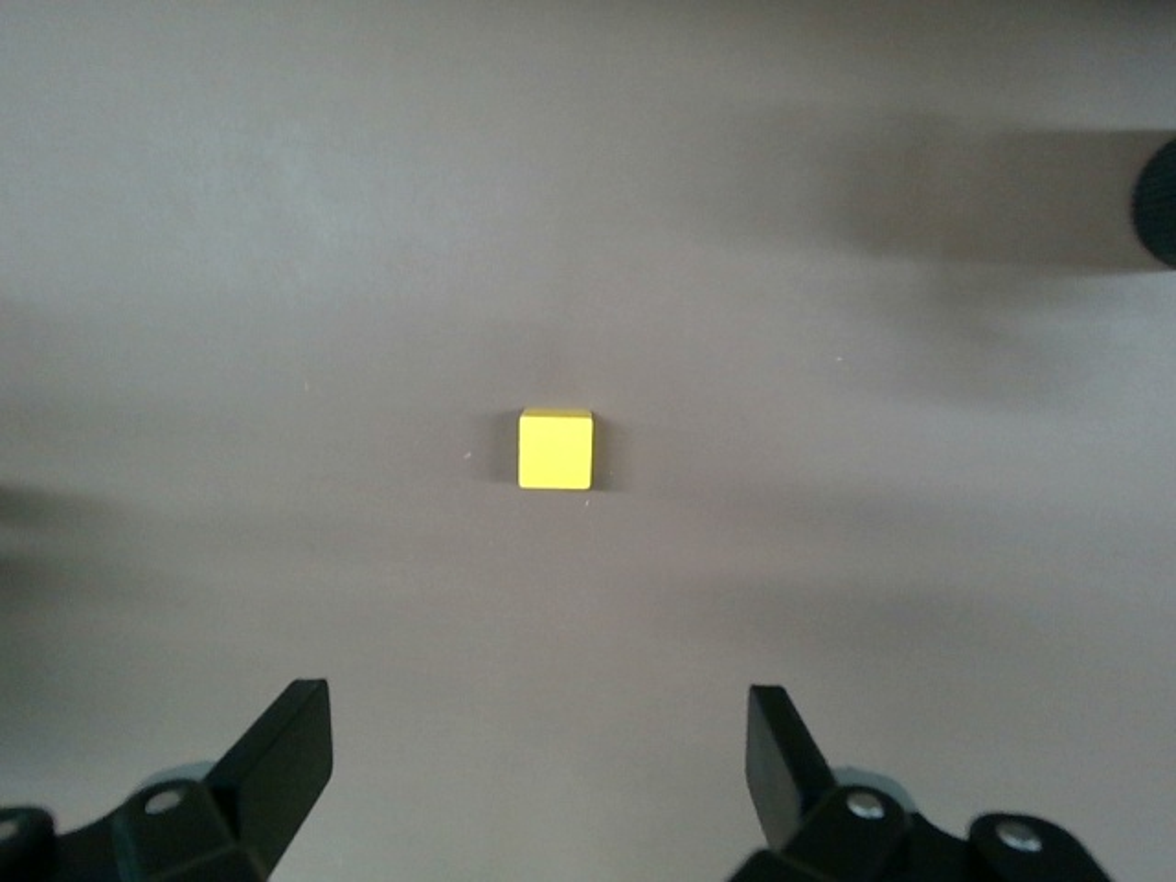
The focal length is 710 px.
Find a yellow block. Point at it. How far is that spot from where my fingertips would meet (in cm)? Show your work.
Where the fingertips would meet: at (545, 702), depth ~ 16.4 cm
Yellow block: at (554, 436), depth ~ 48.6 cm
Ahead = object depth - fingertip depth = 48.6 - 16.4 = 32.2 cm
Right of the fingertips ~ -1.6 cm
Down from the fingertips ~ -6.5 cm
Distance = sqrt(ahead**2 + right**2 + down**2) = sqrt(32.2**2 + (-1.6)**2 + (-6.5)**2) = 32.9 cm
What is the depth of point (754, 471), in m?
0.537
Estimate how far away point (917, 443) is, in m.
0.531
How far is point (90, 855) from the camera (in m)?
0.101
